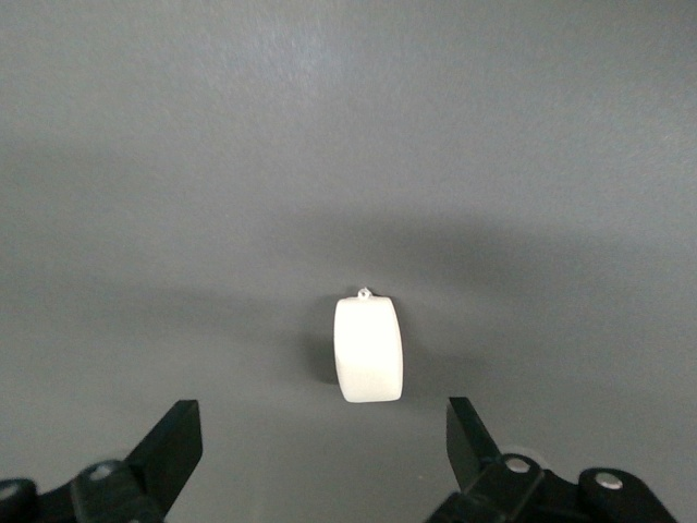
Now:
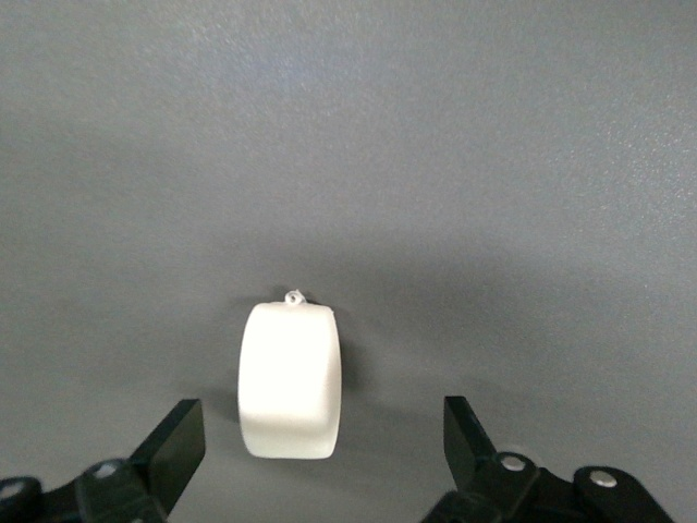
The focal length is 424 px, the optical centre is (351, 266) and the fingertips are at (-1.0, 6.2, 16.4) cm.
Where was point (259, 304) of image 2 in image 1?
[340, 300]
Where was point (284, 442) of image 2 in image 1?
[368, 394]
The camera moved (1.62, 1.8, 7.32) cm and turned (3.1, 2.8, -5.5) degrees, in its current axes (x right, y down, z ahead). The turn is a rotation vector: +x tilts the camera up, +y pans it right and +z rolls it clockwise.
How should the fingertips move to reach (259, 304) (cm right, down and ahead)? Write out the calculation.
In image 1: (340, 300)
Lens distortion: small
Without the rotation = (340, 300) rotated by (-3.1, -2.8, 5.5) degrees = (315, 321)
Shift in x = 315 - 259 = 56 px
Pixels from centre = 315 - 351 = -36 px
Depth = (focal length · move right - pixels from centre · move ahead) / shift = (424 · 1.62 - (-36) · 7.32) / 56 = (686.88 - (-263.52)) / 56 = 950.4 / 56 = 17.0 cm
Right of the camera = (x - centre x) · depth / focal length = (259 - 351) · 17.0 / 424 = -3.7 cm
Down from the camera = (y - centre y) · depth / focal length = (304 - 266) · 17.0 / 424 = 1.5 cm
Offset = (right, down, depth) - fingertips = (-3.7, 1.5, 17.0) - (-1.0, 6.2, 16.4) = (-2.7, -4.7, 0.6) cm
Would the fingertips close on that exact spot? no
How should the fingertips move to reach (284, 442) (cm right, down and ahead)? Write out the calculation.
In image 1: (368, 394)
Lens distortion: small
Without the rotation = (368, 394) rotated by (-3.1, -2.8, 5.5) degrees = (334, 419)
Shift in x = 334 - 284 = 50 px
Pixels from centre = 334 - 351 = -17 px
Depth = (focal length · move right - pixels from centre · move ahead) / shift = (424 · 1.62 - (-17) · 7.32) / 50 = (686.88 - (-124.44)) / 50 = 811.32 / 50 = 16.2 cm
Right of the camera = (x - centre x) · depth / focal length = (284 - 351) · 16.2 / 424 = -2.6 cm
Down from the camera = (y - centre y) · depth / focal length = (442 - 266) · 16.2 / 424 = 6.7 cm
Offset = (right, down, depth) - fingertips = (-2.6, 6.7, 16.2) - (-1.0, 6.2, 16.4) = (-1.6, 0.5, -0.2) cm
Would the fingertips close on that exact spot? yes
